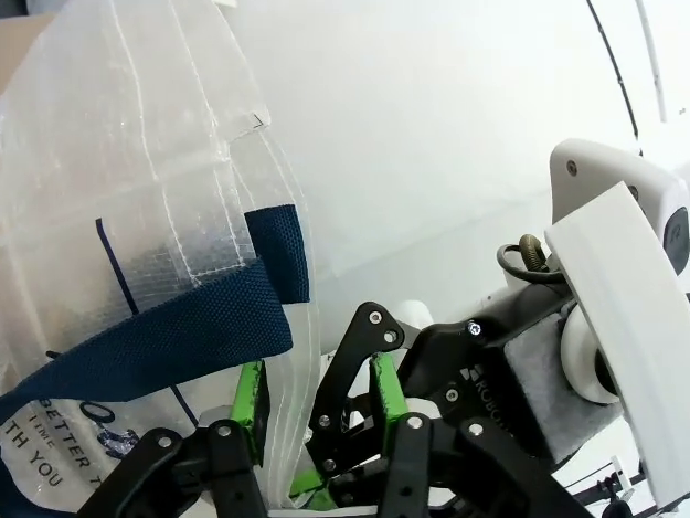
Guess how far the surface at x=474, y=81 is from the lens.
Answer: 105.1 cm
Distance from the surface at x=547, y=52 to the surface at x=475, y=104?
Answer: 31.6 cm
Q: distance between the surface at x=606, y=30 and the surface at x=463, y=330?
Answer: 187.7 cm
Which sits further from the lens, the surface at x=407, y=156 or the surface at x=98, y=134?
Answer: The surface at x=407, y=156
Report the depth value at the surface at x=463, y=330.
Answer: 15.7 cm
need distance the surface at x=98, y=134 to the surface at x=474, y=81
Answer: 113.6 cm
